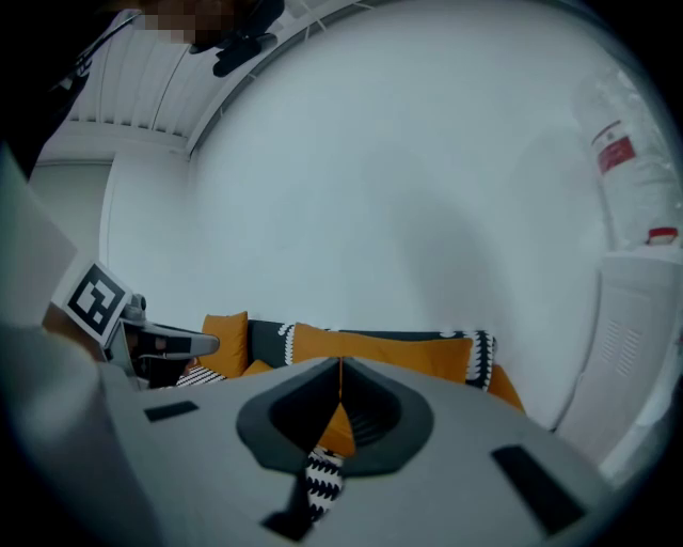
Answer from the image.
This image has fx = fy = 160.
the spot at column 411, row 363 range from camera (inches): 12
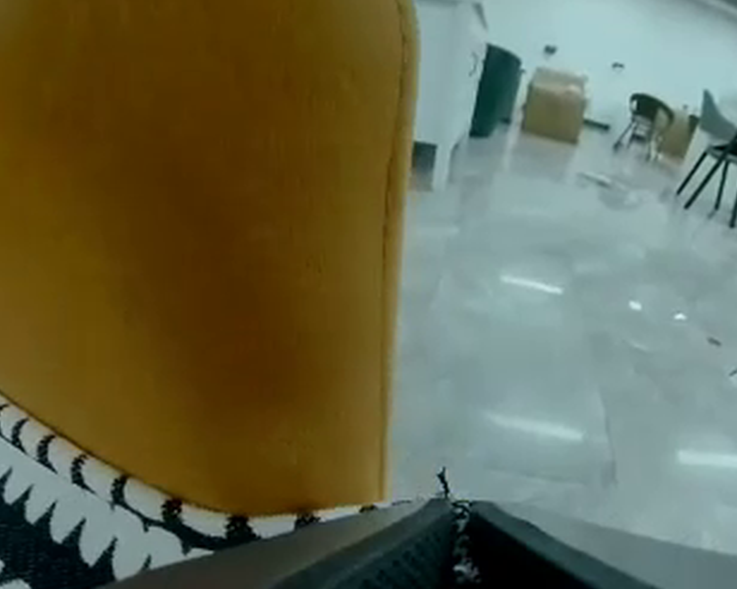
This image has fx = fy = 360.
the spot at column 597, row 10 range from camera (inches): 149
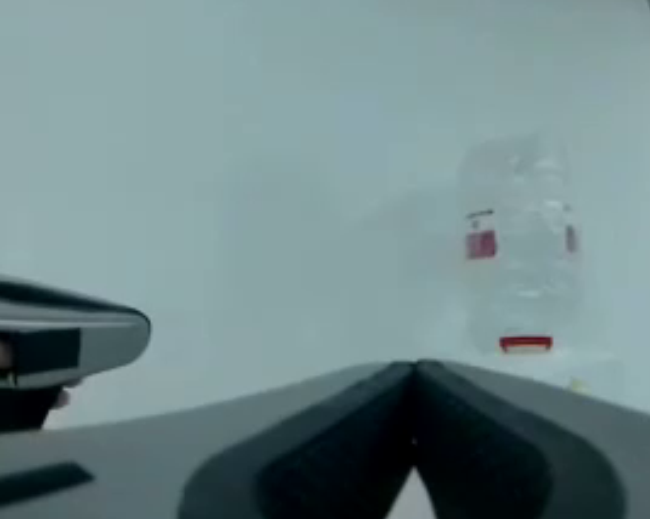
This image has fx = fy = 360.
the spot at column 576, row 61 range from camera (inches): 37
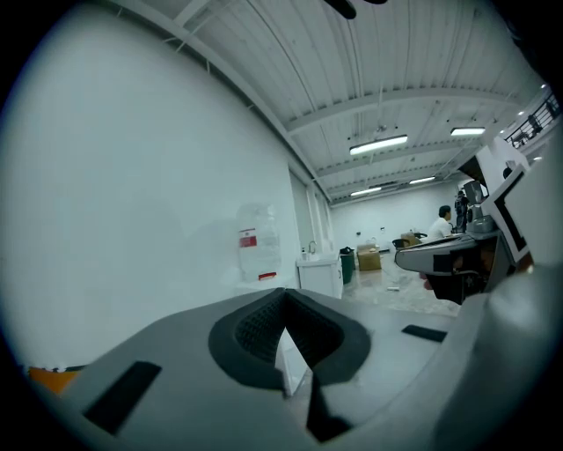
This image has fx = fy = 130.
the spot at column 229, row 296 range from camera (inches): 28
